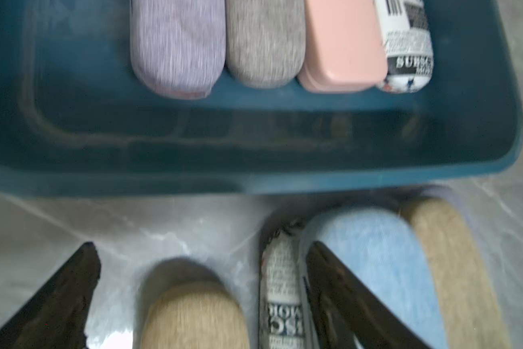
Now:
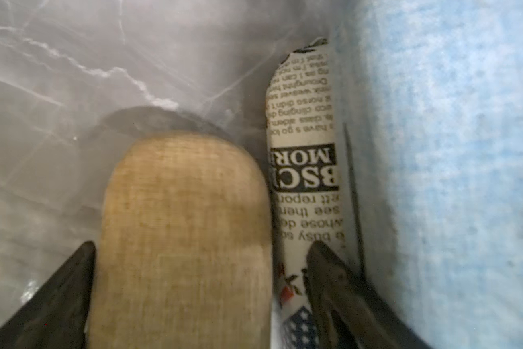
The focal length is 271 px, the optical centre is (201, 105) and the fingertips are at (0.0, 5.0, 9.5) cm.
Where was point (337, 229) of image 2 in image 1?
out of view
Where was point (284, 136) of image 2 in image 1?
[276, 294]
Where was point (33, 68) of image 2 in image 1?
[116, 235]
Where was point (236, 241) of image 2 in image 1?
out of view
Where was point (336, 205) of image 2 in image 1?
[303, 348]
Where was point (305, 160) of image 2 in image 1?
[287, 314]
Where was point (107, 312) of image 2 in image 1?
out of view
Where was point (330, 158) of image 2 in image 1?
[304, 318]
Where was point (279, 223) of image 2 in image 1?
out of view
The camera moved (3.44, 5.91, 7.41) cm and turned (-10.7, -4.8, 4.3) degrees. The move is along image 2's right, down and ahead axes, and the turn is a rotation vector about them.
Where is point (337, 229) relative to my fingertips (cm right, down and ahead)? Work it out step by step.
Match in image 1: out of view, so can't triangulate
Estimated depth ≈ 8.6 cm
Right of the camera ≈ 4.3 cm
Down from the camera ≈ 3.7 cm
Offset = (right, down, depth) − fingertips = (4.3, 3.7, 8.6) − (0.0, 5.0, 9.5) = (4.3, -1.3, -0.9) cm
Between the fingers? maybe
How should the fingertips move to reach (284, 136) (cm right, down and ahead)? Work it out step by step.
Match in image 1: (276, 294)
Lens distortion: small, but non-square pixels can throw off triangulation
Estimated depth ≈ 9.8 cm
Right of the camera = (x − centre x) × depth ÷ focal length = (284 − 201) × 9.8 ÷ 271 = 3.0 cm
Down from the camera = (y − centre y) × depth ÷ focal length = (136 − 105) × 9.8 ÷ 271 = 1.1 cm
Offset = (right, down, depth) − fingertips = (3.0, 1.1, 9.8) − (0.0, 5.0, 9.5) = (3.0, -3.9, 0.3) cm
Between the fingers? no
